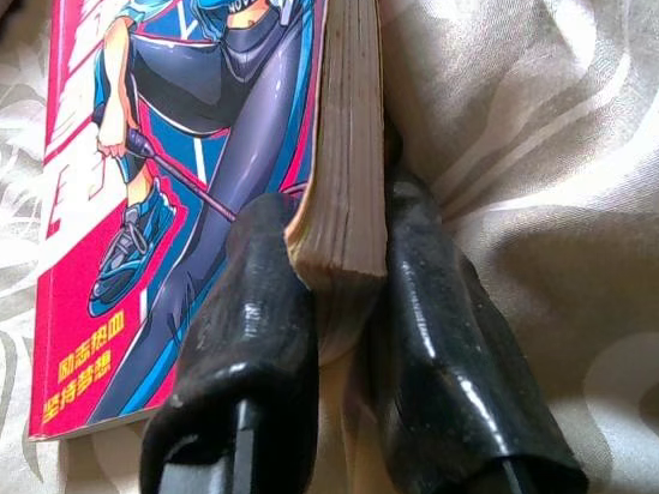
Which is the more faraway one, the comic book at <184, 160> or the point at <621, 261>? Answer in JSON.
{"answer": "comic book at <184, 160>"}
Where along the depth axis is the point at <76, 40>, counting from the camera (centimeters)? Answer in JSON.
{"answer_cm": 18.3}
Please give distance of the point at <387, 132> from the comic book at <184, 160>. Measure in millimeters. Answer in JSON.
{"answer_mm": 60}
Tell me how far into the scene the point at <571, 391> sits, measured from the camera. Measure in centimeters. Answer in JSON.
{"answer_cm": 8.3}
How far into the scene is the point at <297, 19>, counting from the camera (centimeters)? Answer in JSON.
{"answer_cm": 11.5}
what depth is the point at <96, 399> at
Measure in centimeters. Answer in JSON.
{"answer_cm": 12.5}
